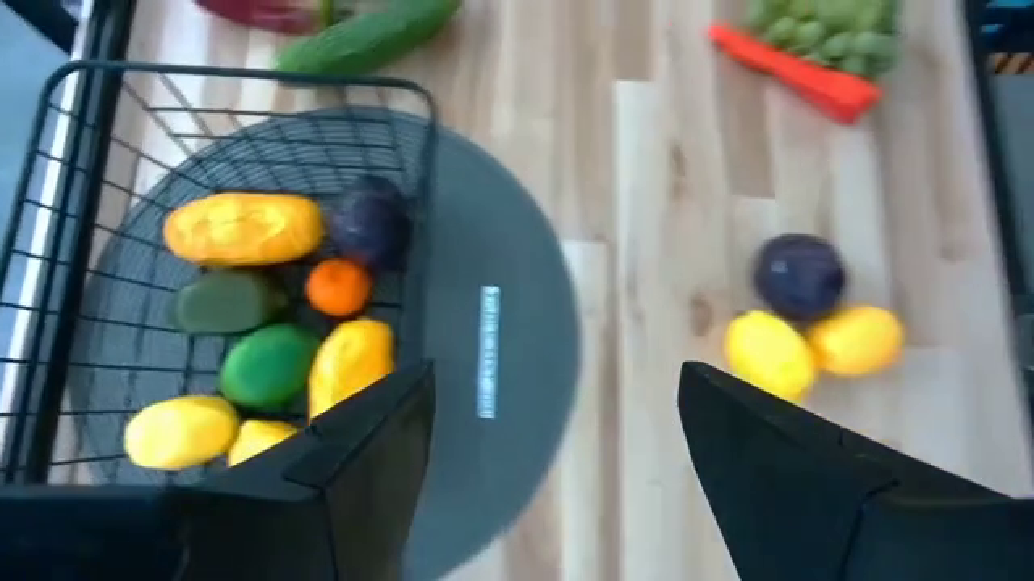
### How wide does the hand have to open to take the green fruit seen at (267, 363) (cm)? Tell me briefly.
The real-world width of the green fruit seen at (267, 363) is close to 5.3 centimetres.

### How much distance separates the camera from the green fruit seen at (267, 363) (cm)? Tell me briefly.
The depth of the green fruit seen at (267, 363) is 34.0 centimetres.

